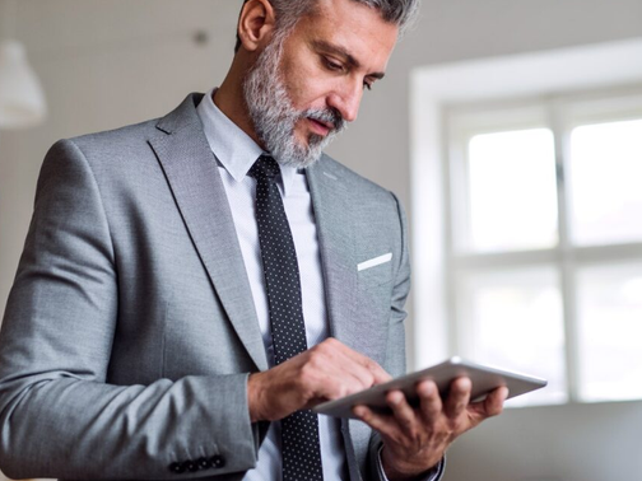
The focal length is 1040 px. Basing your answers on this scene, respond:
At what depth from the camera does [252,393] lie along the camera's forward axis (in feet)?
4.36

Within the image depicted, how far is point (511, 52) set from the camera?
4.90 m

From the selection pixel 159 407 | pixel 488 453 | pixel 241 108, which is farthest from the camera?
pixel 488 453

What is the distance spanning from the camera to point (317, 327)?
1.62 meters

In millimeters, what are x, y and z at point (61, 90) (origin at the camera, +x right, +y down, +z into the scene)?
(-1400, -809, 5630)

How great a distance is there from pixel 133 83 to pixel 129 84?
0.9 inches

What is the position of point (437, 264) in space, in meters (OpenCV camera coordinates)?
(0.60, 0.12, 5.33)

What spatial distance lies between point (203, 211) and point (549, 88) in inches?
161

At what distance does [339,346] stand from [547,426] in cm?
133

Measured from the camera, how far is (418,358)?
189 inches

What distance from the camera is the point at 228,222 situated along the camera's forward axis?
155 centimetres

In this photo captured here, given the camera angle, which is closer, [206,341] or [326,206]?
[206,341]

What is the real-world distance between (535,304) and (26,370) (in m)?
4.22

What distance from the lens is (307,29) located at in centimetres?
175

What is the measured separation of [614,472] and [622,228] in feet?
9.88

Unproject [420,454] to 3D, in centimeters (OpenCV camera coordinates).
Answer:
(14, 30, 147)

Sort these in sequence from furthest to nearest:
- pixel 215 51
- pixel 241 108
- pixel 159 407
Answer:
pixel 215 51 > pixel 241 108 > pixel 159 407

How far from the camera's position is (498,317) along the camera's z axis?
5.40m

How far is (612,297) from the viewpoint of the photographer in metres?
5.22

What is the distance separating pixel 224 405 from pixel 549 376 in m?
4.14

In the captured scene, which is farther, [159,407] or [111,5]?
[111,5]

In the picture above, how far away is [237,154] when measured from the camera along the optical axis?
172 centimetres

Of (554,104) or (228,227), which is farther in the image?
(554,104)
